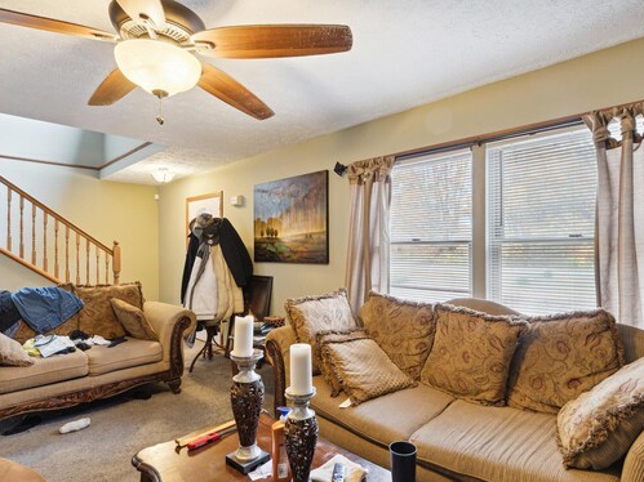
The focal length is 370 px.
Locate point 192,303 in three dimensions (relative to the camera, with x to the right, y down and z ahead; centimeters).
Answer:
(-144, 71, 418)

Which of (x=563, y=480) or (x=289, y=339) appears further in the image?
(x=289, y=339)

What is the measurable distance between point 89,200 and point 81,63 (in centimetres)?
415

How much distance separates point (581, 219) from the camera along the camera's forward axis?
2.17 m

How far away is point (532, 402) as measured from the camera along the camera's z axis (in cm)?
183

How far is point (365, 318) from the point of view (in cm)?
267

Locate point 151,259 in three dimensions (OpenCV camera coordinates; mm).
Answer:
(-2888, 327, 6396)

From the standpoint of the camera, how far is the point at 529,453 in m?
1.44

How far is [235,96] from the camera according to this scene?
2.07m

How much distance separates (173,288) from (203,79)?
4.81 meters

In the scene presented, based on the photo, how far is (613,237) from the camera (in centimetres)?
197

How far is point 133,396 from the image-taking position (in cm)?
330

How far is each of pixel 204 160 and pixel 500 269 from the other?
3.64m

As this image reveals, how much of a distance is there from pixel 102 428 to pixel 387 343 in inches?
85.2

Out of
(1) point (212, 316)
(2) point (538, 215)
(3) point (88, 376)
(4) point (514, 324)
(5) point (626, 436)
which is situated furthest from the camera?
(1) point (212, 316)

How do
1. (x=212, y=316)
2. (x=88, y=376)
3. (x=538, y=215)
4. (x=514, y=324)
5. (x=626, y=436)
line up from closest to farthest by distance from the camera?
(x=626, y=436) → (x=514, y=324) → (x=538, y=215) → (x=88, y=376) → (x=212, y=316)

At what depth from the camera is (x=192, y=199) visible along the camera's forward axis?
5.52 m

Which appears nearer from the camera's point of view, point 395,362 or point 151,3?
point 151,3

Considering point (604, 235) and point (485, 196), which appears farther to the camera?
point (485, 196)

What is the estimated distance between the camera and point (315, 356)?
2.37 m

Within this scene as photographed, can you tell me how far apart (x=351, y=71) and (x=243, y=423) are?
208 cm

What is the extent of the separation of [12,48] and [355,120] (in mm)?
2299

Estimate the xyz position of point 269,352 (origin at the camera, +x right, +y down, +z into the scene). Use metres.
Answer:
(-0.36, 0.76, 2.50)
